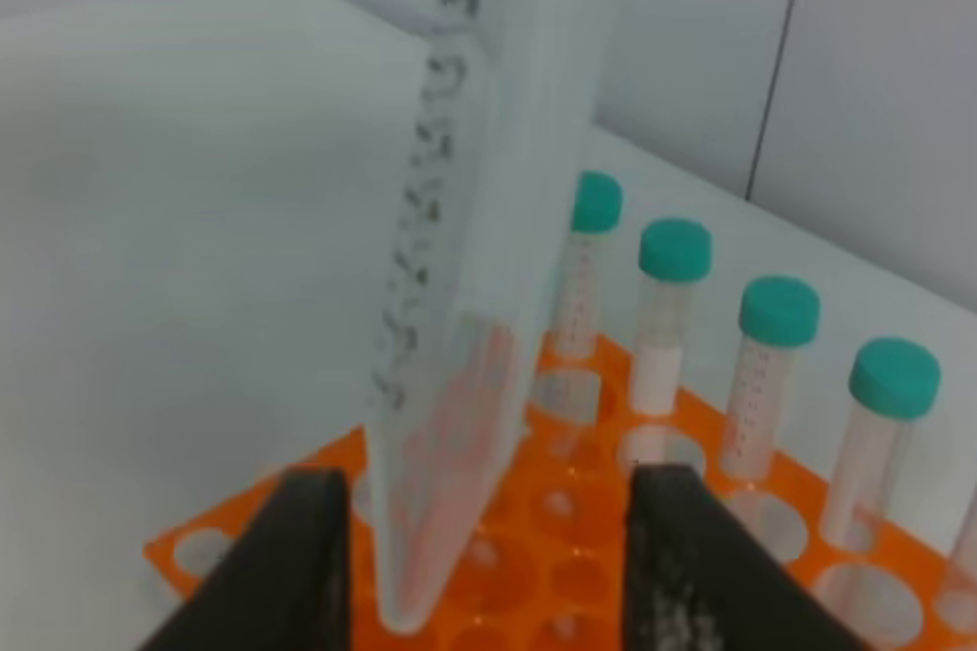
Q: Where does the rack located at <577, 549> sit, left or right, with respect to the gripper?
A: Right, as far as I can tell.
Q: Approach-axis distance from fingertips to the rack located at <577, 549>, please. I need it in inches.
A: 7.0 in more.
